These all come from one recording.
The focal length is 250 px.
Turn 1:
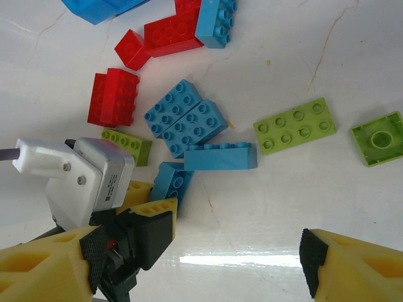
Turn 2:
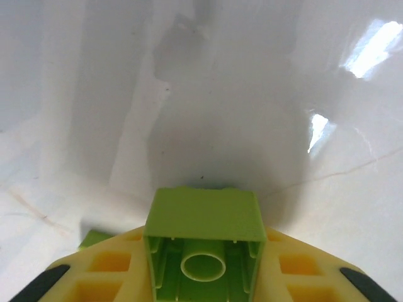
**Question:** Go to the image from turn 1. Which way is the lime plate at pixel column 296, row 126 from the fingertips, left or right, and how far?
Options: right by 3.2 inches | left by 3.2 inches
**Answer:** right by 3.2 inches

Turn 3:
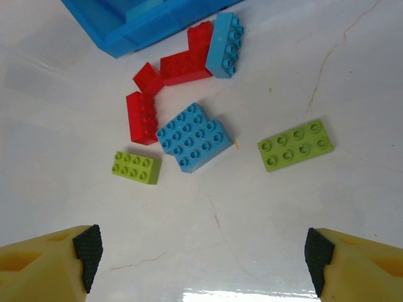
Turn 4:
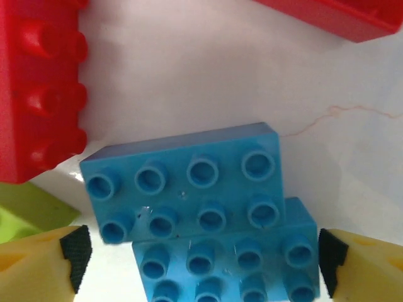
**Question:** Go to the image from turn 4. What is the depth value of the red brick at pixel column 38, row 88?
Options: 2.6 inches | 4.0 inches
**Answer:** 2.6 inches

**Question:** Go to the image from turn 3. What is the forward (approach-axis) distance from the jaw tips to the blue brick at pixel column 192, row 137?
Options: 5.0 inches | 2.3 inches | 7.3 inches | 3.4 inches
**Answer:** 7.3 inches

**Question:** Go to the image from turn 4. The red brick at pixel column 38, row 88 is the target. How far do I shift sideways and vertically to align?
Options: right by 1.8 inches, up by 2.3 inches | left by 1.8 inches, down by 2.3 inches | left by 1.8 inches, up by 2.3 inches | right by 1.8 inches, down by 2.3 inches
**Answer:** left by 1.8 inches, up by 2.3 inches

